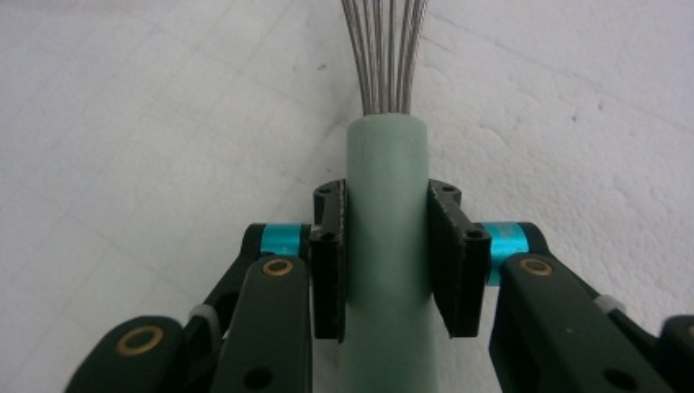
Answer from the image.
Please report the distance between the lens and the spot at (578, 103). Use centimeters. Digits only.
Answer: 11.9
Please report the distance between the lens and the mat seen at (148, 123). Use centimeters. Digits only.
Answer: 12.0
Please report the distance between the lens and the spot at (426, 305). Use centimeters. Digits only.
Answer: 8.1
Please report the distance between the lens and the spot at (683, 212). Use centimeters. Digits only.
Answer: 10.9
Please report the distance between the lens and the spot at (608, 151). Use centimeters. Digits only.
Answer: 11.4
